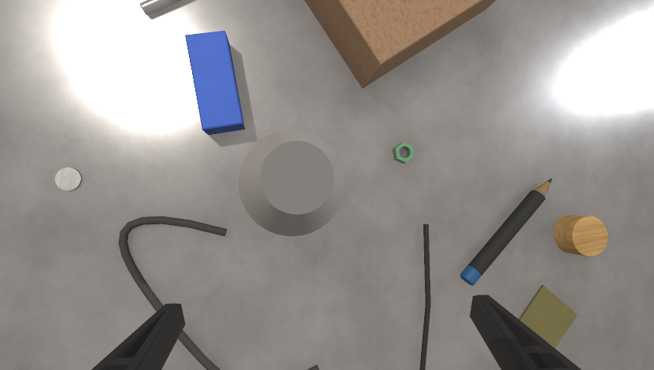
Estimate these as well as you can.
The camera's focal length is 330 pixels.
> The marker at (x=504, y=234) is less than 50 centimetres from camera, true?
Yes
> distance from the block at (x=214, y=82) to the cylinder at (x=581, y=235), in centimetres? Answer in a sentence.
From the block at (x=214, y=82) to the cylinder at (x=581, y=235) it is 34.5 centimetres.
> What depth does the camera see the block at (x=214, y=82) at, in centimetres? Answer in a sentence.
From the look of it, the block at (x=214, y=82) is 25.9 centimetres from the camera.
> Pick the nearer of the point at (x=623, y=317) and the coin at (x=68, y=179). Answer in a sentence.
Of the point at (x=623, y=317) and the coin at (x=68, y=179), the shallower in depth is the coin at (x=68, y=179).
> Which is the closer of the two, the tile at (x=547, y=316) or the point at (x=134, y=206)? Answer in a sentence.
Between the tile at (x=547, y=316) and the point at (x=134, y=206), the one more in the foreground is the point at (x=134, y=206).
